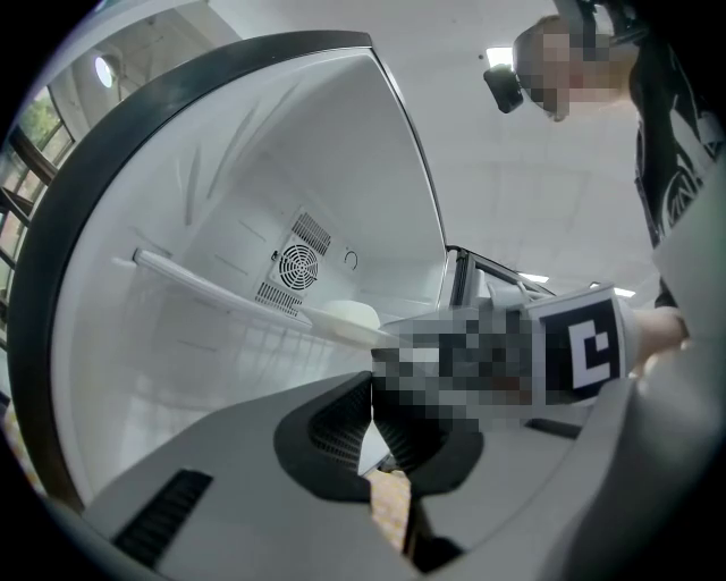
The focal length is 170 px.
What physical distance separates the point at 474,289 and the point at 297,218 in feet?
1.21

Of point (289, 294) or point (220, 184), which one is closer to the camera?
point (220, 184)

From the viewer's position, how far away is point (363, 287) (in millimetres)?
426

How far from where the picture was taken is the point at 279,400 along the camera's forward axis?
6.9cm

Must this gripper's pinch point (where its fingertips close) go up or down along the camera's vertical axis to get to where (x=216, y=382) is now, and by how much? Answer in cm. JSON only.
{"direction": "down", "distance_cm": 8.6}

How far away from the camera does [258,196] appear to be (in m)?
0.22

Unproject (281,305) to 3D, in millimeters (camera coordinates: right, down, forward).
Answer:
(-141, 27, 272)

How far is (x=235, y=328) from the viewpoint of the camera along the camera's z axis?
0.718ft

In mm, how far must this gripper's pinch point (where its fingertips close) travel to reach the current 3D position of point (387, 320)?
254

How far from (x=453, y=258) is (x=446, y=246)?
31 millimetres

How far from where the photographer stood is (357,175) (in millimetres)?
234

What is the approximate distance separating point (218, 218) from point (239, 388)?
261 mm

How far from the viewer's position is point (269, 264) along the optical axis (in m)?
0.25

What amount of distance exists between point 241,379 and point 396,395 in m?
0.28

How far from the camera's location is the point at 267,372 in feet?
0.87

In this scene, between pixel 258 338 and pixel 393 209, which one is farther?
pixel 393 209

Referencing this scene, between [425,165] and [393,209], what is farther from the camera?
[393,209]

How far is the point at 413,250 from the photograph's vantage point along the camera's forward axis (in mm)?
366

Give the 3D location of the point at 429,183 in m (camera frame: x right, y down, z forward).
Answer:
(0.094, -0.157, 0.220)

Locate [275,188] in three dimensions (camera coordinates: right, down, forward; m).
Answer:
(-0.148, -0.166, 0.239)

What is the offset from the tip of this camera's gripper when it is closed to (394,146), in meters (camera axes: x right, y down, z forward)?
(0.028, -0.235, 0.069)

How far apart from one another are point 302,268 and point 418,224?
227mm

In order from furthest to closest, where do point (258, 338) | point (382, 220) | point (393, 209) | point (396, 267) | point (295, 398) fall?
point (396, 267) > point (382, 220) > point (393, 209) > point (258, 338) > point (295, 398)

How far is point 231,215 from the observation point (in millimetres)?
194

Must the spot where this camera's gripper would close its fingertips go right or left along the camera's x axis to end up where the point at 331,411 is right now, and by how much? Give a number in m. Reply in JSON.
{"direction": "left", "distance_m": 0.023}

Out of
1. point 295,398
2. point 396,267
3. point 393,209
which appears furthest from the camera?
point 396,267

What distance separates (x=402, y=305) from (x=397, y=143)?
11.28 inches
